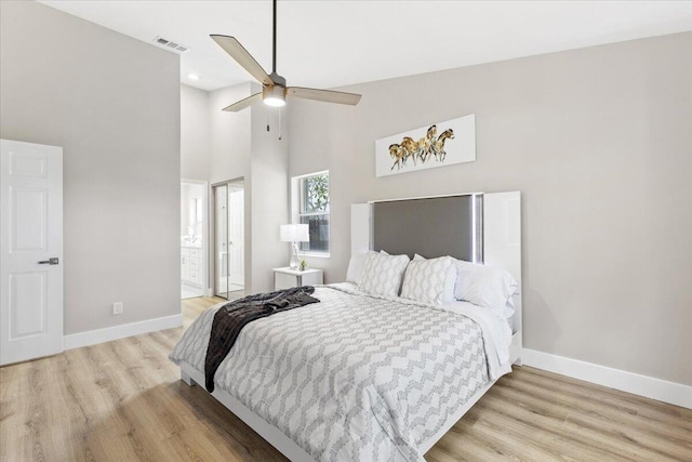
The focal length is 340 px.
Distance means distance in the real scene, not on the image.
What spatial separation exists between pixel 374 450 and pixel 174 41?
4639mm

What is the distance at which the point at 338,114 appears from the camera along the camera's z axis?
15.2 ft

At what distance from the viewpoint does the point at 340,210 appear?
4664mm

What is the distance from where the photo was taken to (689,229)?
2.36 metres

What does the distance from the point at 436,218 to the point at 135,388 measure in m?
3.09

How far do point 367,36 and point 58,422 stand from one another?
12.6 feet

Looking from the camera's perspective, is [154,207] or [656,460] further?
[154,207]

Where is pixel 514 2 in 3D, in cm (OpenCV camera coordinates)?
(117, -159, 233)

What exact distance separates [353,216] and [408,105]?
1.49m

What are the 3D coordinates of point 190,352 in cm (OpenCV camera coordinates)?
(-121, 94, 262)

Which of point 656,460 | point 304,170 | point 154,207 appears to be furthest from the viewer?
point 304,170

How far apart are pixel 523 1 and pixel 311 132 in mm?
3225

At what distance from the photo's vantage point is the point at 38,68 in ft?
11.1

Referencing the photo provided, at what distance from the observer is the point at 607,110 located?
2.66m

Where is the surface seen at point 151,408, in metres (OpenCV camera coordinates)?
(-1.37, 1.26, 2.38)

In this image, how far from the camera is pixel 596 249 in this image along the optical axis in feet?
8.93

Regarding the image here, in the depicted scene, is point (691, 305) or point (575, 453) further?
point (691, 305)

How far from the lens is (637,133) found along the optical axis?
2.54 meters

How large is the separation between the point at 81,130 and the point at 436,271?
13.1ft

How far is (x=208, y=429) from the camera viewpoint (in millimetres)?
2145

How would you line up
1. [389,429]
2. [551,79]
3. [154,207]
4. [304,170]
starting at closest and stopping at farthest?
[389,429] → [551,79] → [154,207] → [304,170]

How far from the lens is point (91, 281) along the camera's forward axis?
12.2ft

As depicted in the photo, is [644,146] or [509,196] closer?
[644,146]
